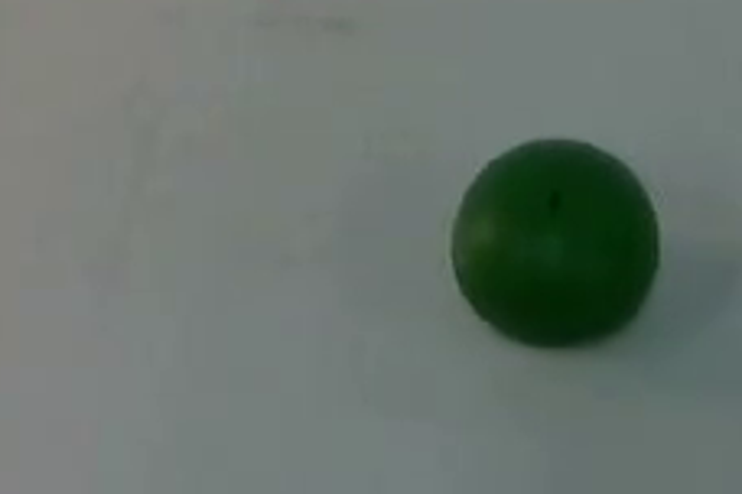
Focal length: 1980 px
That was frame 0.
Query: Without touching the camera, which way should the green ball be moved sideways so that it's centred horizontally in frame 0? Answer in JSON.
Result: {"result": "left"}
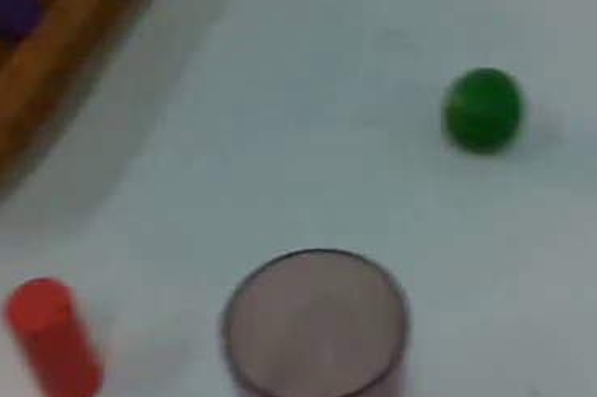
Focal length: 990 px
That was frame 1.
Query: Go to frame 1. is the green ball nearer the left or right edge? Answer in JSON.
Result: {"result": "right"}
